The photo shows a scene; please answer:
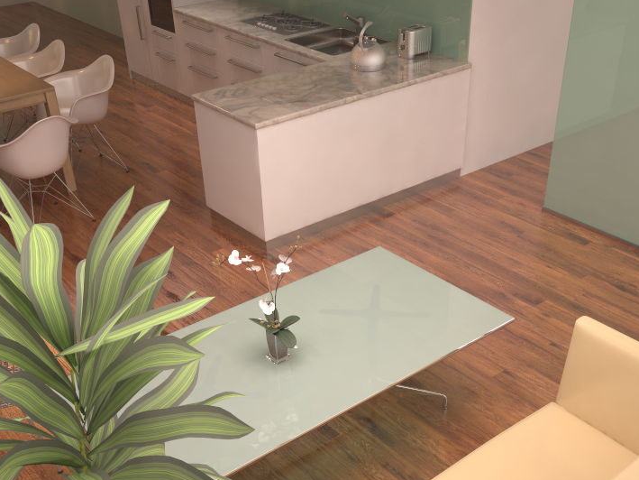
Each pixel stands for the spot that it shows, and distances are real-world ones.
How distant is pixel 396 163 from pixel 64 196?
94.9 inches

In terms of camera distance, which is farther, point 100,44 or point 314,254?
point 100,44

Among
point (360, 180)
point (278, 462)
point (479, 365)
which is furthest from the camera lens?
point (360, 180)

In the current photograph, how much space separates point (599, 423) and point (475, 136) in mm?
3628

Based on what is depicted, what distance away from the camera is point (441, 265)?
5238mm

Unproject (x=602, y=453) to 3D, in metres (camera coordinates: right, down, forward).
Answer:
(1.12, 0.84, 3.03)

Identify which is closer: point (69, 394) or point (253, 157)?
point (69, 394)

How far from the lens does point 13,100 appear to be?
234 inches

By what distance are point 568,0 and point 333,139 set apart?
8.15 ft

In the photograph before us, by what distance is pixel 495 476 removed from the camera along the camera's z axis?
2924 mm

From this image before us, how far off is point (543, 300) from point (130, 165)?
3725mm

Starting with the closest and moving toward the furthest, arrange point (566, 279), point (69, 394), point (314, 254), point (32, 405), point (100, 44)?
1. point (32, 405)
2. point (69, 394)
3. point (566, 279)
4. point (314, 254)
5. point (100, 44)

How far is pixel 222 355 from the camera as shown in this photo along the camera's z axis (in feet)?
11.3

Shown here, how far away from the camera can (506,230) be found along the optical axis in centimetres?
566

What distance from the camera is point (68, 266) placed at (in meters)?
5.36

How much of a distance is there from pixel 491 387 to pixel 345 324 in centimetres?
98

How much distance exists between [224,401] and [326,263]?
2234 millimetres

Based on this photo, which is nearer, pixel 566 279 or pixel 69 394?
pixel 69 394

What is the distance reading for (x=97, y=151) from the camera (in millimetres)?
7045

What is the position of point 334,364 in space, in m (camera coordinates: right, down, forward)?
(0.06, 0.53, 3.36)

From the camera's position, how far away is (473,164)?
6.57 meters

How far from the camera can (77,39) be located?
10579mm

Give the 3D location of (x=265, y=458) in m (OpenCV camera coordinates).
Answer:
(-0.26, 1.02, 3.65)
